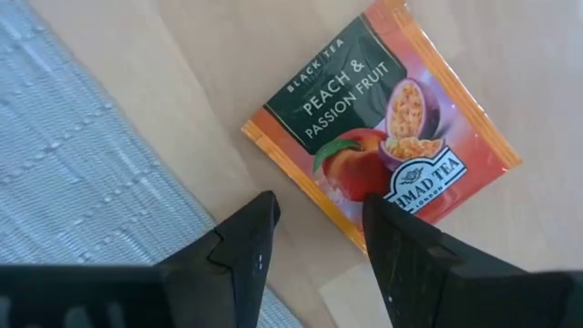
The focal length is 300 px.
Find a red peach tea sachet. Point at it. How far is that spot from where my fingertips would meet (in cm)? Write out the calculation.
Where the fingertips would meet: pixel (320, 213), depth ≈ 10.9 cm
Red peach tea sachet: pixel (375, 126), depth ≈ 9.6 cm
Ahead = object depth − fingertip depth = 9.6 − 10.9 = -1.3 cm
Right of the fingertips ≈ 1.7 cm
Down from the fingertips ≈ -3.0 cm
Distance = √(ahead² + right² + down²) = √((-1.3)² + 1.7² + (-3.0)²) = 3.7 cm
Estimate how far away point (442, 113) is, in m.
0.10
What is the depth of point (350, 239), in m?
0.10
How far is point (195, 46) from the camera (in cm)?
8.8
